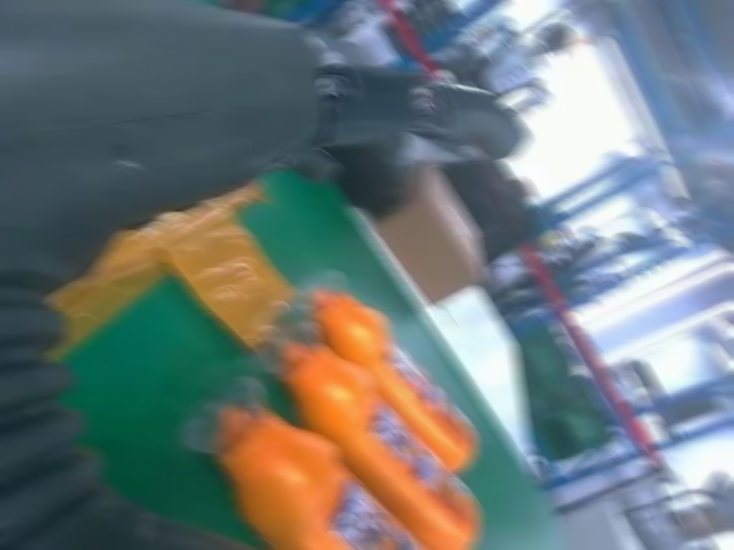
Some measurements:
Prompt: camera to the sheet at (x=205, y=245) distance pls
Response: Approx. 476 mm

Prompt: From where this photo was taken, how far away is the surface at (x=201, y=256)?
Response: Approx. 466 mm

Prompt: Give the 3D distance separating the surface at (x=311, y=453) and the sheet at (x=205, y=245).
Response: Approx. 226 mm

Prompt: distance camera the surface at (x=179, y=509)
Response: Approx. 328 mm

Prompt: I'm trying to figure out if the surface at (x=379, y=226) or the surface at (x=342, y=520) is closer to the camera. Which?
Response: The surface at (x=342, y=520)

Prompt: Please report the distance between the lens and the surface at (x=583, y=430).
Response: Approx. 2038 mm

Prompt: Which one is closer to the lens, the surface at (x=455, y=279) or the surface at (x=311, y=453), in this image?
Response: The surface at (x=311, y=453)

